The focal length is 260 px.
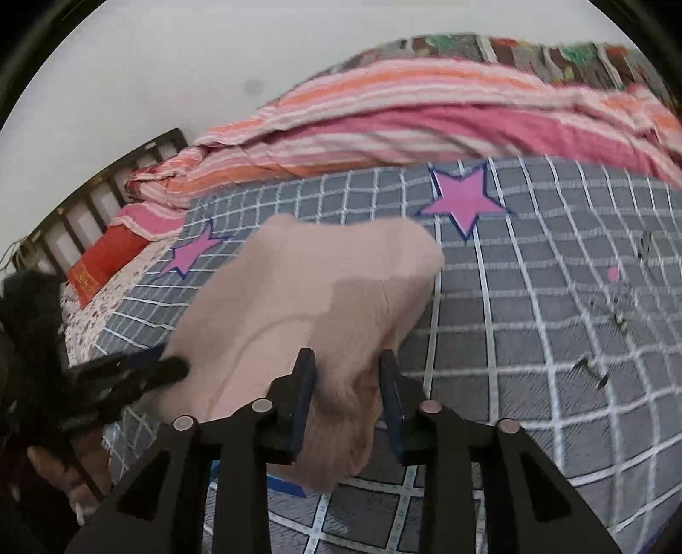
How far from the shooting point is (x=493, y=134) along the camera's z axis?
0.264 meters

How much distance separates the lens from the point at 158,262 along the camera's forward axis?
0.455m

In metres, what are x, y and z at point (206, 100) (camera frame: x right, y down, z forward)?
(-0.560, -0.761, 0.737)

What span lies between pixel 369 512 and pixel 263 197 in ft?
1.504

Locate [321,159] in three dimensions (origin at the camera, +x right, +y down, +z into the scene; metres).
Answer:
(-0.042, -0.218, 0.398)

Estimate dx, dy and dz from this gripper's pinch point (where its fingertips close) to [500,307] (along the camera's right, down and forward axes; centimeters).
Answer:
(11.8, -2.3, 5.1)

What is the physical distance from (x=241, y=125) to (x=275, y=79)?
1.057 feet

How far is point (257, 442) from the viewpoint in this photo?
0.064 m

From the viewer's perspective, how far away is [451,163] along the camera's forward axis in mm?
307

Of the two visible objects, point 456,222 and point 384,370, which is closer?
point 384,370

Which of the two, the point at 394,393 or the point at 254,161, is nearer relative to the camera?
the point at 394,393

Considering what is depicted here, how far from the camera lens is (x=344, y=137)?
0.363 meters

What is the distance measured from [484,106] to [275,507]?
46.2cm

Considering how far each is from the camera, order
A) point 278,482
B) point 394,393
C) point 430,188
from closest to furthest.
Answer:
point 394,393 → point 278,482 → point 430,188

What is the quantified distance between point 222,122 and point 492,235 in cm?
103.9

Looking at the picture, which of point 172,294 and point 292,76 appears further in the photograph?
point 292,76

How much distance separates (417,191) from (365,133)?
4.97 inches

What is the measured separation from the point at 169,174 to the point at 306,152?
52.0 centimetres

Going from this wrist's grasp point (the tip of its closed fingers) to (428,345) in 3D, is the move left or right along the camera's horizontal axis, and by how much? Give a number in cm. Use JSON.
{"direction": "right", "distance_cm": 5.6}

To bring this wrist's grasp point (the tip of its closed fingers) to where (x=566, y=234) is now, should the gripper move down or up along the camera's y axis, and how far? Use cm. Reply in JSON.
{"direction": "up", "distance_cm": 9.7}

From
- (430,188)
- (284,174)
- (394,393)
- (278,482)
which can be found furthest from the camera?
(284,174)

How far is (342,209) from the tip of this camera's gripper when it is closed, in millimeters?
270

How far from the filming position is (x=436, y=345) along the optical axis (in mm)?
174

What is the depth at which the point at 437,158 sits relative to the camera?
1.072ft

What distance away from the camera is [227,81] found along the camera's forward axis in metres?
0.652

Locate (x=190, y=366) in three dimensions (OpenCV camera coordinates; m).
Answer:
(-0.107, 0.052, 0.152)

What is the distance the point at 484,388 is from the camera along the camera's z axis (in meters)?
0.134
